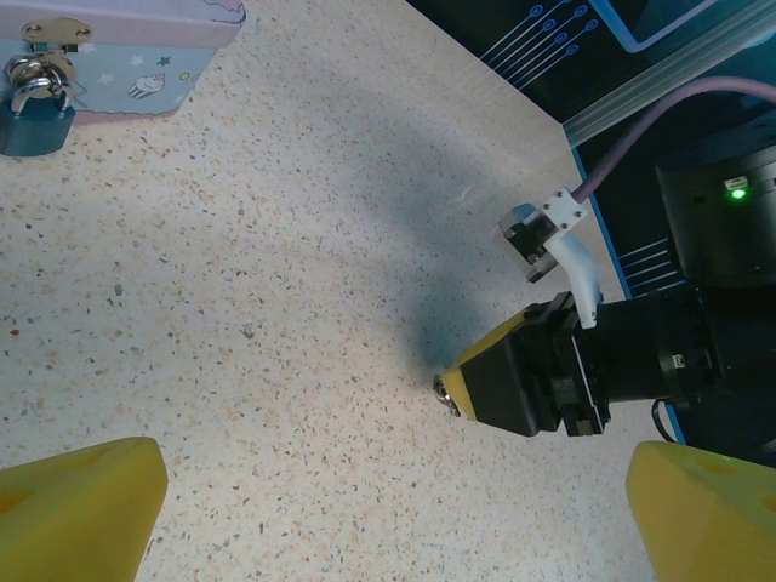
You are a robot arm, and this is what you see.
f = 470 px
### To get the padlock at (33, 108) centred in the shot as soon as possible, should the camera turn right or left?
left

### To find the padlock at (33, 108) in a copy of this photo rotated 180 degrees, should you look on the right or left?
right

